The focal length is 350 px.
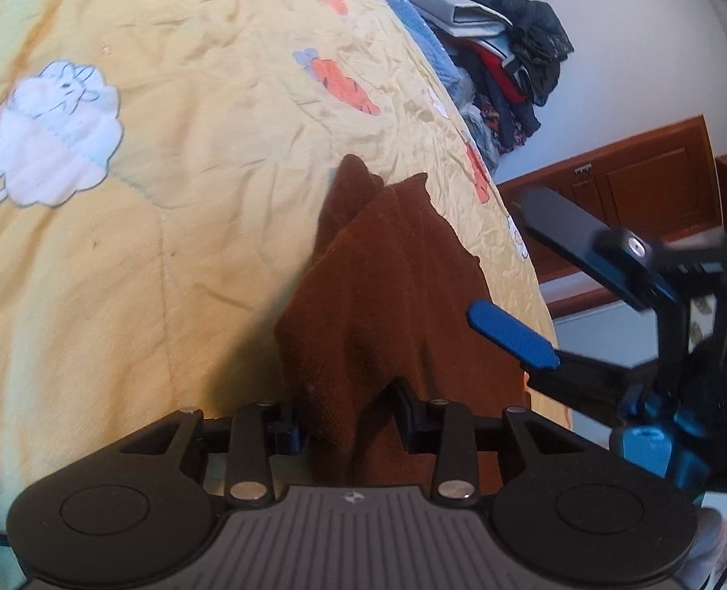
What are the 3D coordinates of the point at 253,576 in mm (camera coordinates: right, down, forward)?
(-16, 41, 39)

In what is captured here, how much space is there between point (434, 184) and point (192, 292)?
27.7 cm

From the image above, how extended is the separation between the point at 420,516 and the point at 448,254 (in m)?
0.262

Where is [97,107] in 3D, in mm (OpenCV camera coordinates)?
(-106, -77, 99)

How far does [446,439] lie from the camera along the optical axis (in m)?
0.082

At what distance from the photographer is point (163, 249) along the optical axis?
0.394 feet

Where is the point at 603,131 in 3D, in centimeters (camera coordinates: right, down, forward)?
(167.5, -115.3, 188.2)

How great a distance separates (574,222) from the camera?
0.107 meters

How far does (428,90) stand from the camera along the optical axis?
1.472ft

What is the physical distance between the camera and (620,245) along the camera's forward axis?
0.098m

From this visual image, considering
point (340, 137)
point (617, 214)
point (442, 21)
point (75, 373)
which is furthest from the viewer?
point (617, 214)

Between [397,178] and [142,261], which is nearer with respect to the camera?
[142,261]

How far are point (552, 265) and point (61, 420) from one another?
2.951 metres

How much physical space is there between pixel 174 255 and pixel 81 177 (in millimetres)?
50

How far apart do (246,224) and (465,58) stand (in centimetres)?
197.9

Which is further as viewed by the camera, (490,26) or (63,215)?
(490,26)

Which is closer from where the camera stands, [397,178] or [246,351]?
[246,351]

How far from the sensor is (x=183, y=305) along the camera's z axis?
0.407 ft

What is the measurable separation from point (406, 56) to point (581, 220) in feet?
1.494

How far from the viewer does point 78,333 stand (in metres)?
0.088

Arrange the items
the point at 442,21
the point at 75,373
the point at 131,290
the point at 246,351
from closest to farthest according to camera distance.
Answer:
the point at 75,373 < the point at 131,290 < the point at 246,351 < the point at 442,21

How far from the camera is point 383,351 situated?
168mm

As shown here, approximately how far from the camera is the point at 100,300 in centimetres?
9.7
